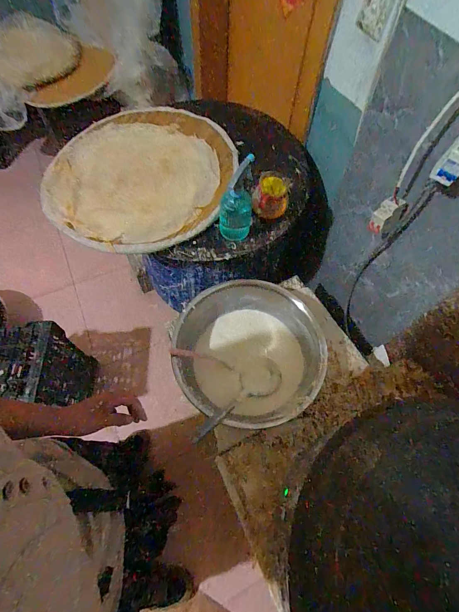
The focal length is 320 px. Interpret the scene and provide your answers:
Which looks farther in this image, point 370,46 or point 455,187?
point 370,46

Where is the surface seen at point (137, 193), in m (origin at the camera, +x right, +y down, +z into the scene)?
(-0.263, -0.320, 0.896)

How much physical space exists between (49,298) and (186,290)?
0.834m

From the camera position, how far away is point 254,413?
82.2 centimetres

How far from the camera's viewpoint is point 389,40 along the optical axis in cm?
70.1

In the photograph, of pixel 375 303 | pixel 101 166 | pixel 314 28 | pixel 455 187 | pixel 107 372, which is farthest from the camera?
pixel 107 372

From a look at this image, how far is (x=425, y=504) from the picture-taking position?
680 millimetres

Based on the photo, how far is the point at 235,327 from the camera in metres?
0.954

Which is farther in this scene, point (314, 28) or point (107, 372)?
point (107, 372)

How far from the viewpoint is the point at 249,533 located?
758 mm

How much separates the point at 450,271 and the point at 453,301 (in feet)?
0.236

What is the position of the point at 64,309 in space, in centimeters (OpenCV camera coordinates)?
(-80.6, 1.9, 153.9)

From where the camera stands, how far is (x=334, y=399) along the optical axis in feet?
2.897

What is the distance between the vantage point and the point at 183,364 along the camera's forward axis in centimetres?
79.7

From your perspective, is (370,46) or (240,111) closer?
(370,46)

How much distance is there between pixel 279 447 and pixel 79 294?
124.5cm

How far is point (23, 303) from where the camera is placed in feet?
4.900

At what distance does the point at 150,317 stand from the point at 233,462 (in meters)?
0.928

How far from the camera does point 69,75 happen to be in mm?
1286

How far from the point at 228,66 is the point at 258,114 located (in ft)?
0.719

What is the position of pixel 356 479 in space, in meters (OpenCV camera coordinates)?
(0.306, 0.417, 0.758)

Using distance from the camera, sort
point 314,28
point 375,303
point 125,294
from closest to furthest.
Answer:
point 314,28 < point 375,303 < point 125,294

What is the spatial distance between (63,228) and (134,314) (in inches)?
31.36
